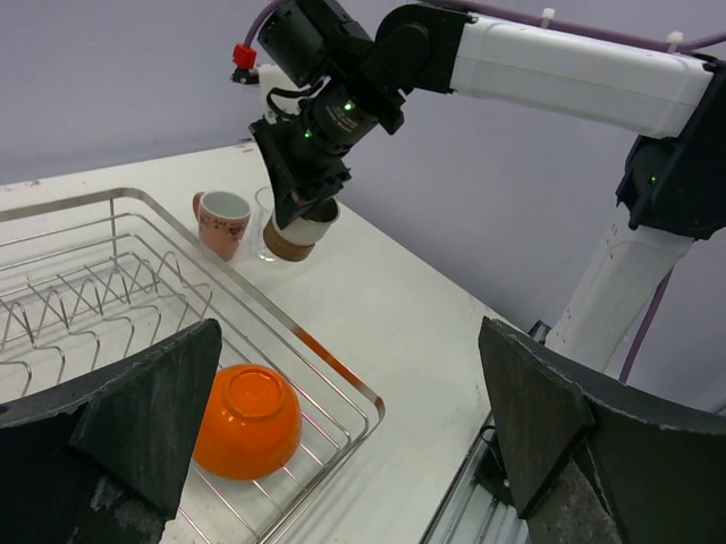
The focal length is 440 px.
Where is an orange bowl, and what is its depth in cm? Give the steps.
Position in the image: (251, 430)
Endpoints: (236, 478), (269, 369)
Apparent span = √((269 − 236)² + (478 − 369)²) = 114 px
Physical span ≈ 10.1 cm
Depth = focal length × physical span / apparent span = 440 × 10.1 / 114 = 39.0 cm
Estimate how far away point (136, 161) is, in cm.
79.3
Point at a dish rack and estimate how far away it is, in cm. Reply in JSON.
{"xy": [104, 274], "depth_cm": 54.4}
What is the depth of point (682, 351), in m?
0.72
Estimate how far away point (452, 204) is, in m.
0.84
